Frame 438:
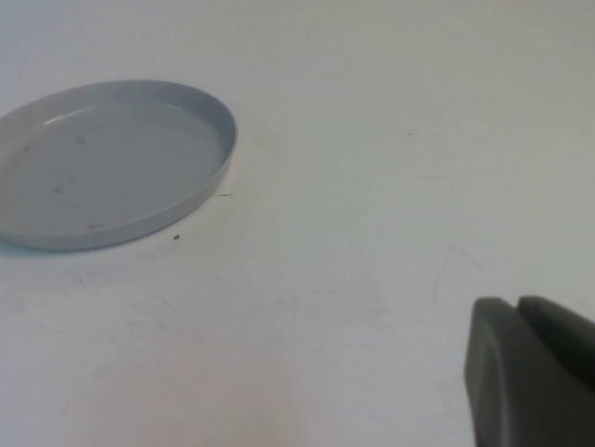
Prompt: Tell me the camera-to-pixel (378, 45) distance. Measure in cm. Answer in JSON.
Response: {"result_cm": 53.7}

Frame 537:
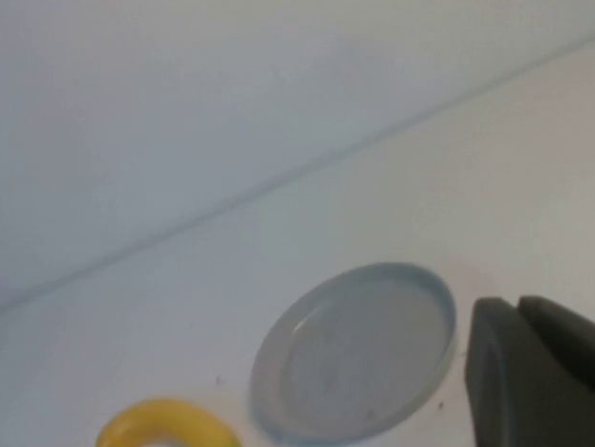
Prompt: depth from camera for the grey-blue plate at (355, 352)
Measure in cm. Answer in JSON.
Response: {"result_cm": 46.9}

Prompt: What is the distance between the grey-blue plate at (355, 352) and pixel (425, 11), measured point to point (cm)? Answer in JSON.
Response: {"result_cm": 45.0}

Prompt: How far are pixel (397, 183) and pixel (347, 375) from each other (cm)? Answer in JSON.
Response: {"result_cm": 28.7}

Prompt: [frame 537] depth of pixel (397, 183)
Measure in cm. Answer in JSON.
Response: {"result_cm": 67.1}

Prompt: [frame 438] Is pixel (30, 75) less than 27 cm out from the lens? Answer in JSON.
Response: {"result": false}

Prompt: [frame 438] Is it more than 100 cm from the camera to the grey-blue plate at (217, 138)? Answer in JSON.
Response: {"result": false}

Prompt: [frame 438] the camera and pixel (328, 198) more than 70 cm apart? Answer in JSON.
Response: {"result": false}

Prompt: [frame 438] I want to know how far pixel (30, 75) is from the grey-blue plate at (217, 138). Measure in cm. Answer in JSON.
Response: {"result_cm": 21.4}

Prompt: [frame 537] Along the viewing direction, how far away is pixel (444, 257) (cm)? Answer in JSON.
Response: {"result_cm": 51.1}

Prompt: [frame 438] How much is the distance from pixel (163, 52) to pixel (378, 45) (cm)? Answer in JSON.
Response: {"result_cm": 20.2}

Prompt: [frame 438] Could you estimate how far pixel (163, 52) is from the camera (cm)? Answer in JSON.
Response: {"result_cm": 53.9}

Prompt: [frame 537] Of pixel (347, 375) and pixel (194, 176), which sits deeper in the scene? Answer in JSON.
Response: {"result": "pixel (194, 176)"}

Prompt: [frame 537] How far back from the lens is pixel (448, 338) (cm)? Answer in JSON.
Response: {"result_cm": 42.0}

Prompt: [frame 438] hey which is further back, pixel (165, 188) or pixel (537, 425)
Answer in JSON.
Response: {"result": "pixel (165, 188)"}

